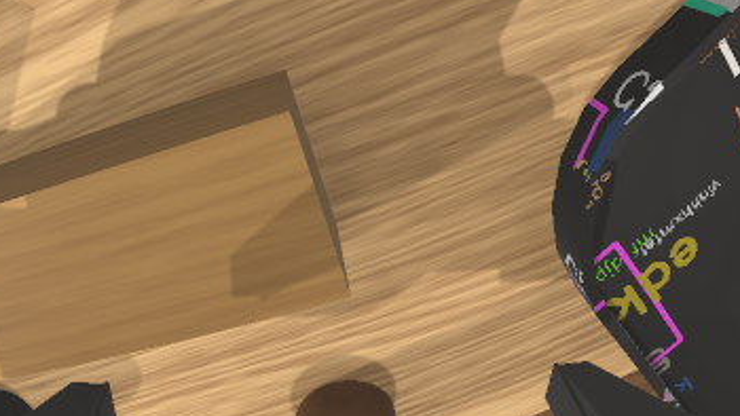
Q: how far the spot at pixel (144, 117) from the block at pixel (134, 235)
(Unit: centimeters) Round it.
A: 3 centimetres.
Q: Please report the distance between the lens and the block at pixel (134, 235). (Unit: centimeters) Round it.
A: 11 centimetres.
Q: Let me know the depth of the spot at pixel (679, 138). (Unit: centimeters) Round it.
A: 15 centimetres.
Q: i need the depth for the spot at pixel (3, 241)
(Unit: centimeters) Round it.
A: 11 centimetres.
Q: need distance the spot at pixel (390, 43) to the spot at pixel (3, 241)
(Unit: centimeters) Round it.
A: 8 centimetres.
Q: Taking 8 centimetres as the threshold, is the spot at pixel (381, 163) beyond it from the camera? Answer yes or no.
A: Yes.
